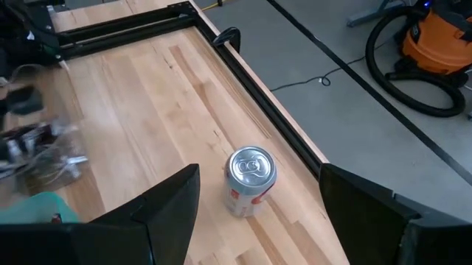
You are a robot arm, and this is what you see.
forward gap from fingertips along the gripper's axis to the silver can: 153 millimetres
